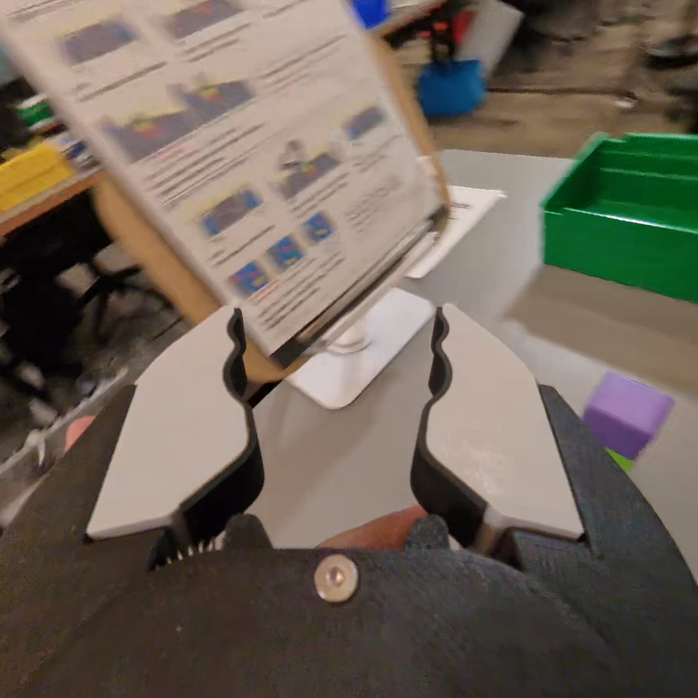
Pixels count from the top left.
Query: How far into the scene is the point at (616,340), counting from the camera?
(1) 27 centimeters
(2) 44 centimeters
Result: 2
Query: Given the point at (368,525) and the point at (26,5), return the one closer to the camera.
(1) the point at (26,5)
(2) the point at (368,525)
Result: 1
Query: Distance from camera to the point at (3,149): does it exceed 90 centimeters?
(1) No
(2) Yes
Result: 2
Query: From the camera's point of view, is the point at (626,16) or the point at (108,85) farther away?
(1) the point at (626,16)
(2) the point at (108,85)
Result: 1
Query: Quick one: depth of the point at (64,314)?
(1) 186 centimeters
(2) 326 centimeters
Result: 1
Query: Report the point-to-point distance between the point at (3,149) and the point at (616,340).
(1) 429 centimeters
(2) 243 centimeters
(3) 138 centimeters
Result: 2
